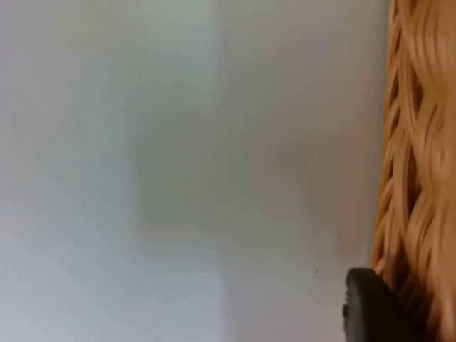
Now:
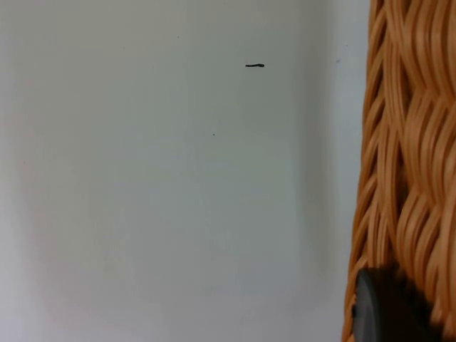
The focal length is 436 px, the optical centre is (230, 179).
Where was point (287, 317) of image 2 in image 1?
out of view
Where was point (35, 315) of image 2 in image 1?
out of view
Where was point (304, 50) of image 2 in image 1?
out of view
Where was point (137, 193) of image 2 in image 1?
out of view
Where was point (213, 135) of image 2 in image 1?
out of view
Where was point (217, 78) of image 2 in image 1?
out of view
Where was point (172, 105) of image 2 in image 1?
out of view
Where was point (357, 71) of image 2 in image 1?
out of view
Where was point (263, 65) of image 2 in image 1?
out of view
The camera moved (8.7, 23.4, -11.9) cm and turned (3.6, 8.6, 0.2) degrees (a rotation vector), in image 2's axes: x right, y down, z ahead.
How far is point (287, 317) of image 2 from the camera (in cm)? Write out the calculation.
In image 1: out of view, so can't triangulate
Estimated depth ≈ 35.1 cm
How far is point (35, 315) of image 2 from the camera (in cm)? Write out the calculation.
In image 1: out of view, so can't triangulate
Estimated depth ≈ 28.5 cm
